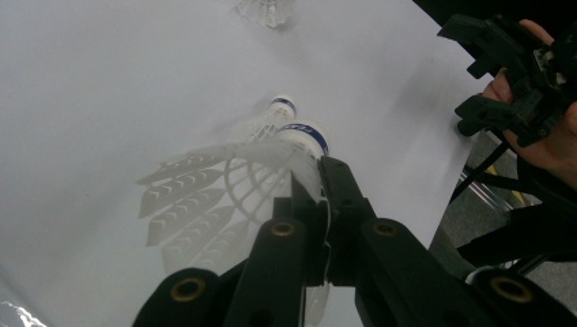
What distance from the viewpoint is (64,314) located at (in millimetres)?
181

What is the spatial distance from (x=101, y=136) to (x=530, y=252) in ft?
2.00

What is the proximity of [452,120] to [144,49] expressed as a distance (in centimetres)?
37.0

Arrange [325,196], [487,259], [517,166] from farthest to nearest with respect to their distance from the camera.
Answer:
[487,259] > [517,166] > [325,196]

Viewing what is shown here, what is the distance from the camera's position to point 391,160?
32.5cm

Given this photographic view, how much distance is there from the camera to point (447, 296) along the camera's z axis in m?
0.05

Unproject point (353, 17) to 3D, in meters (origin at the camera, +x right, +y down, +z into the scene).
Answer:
(0.084, -0.192, 0.386)

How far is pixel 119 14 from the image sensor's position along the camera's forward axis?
10.36 inches

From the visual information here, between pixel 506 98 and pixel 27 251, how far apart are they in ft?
1.38

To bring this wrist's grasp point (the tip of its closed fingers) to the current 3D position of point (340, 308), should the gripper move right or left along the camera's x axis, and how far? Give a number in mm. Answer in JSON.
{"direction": "right", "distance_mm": 34}

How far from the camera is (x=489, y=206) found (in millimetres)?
1384

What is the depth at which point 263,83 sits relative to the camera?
297 millimetres

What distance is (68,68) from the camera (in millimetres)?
231

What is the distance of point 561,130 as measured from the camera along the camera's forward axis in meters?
0.29

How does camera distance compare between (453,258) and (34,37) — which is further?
(453,258)

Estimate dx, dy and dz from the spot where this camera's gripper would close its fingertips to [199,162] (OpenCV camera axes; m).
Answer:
(-0.079, -0.008, 0.117)

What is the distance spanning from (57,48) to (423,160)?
14.55 inches

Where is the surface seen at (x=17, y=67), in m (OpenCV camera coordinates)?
(-0.202, -0.071, 0.218)

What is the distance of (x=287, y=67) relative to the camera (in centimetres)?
31.6

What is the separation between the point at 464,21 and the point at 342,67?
128 mm

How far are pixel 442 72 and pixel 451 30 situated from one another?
133 mm

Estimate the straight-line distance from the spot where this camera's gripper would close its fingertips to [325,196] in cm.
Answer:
2.4

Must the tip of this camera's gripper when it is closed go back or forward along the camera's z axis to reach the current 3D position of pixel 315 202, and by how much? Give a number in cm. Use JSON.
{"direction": "back", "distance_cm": 2.5}

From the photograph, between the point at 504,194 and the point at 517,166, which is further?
the point at 504,194

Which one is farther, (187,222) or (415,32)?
(415,32)

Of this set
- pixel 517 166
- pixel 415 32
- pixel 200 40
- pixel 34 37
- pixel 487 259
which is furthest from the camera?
pixel 487 259

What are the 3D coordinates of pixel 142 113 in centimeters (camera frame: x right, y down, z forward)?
(-12.0, -4.1, 24.1)
